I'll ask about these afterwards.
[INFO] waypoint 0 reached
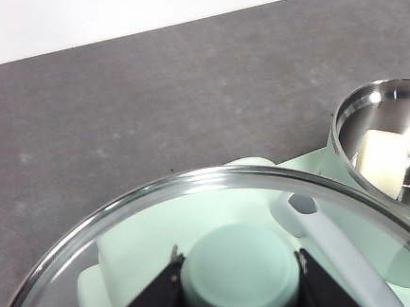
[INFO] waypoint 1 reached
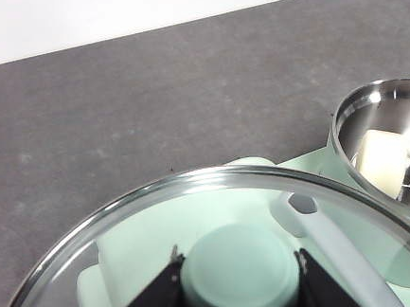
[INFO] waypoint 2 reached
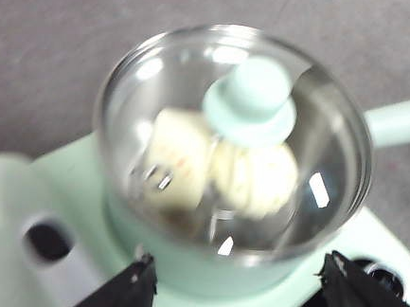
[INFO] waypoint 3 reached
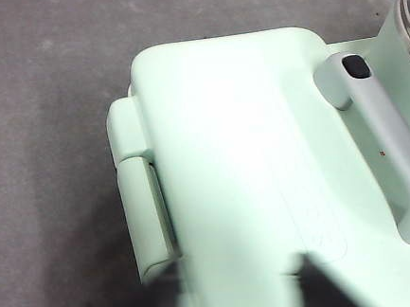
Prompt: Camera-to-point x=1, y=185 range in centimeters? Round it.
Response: 36

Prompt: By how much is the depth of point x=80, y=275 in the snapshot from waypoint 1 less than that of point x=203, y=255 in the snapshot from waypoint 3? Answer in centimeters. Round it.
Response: 8

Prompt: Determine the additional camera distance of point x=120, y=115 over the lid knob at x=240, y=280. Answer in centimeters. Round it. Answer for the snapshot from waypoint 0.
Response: 46

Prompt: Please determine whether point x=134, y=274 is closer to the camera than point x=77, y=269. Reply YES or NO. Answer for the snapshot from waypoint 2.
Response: YES

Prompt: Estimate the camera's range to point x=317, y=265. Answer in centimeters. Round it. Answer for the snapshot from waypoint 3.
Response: 25

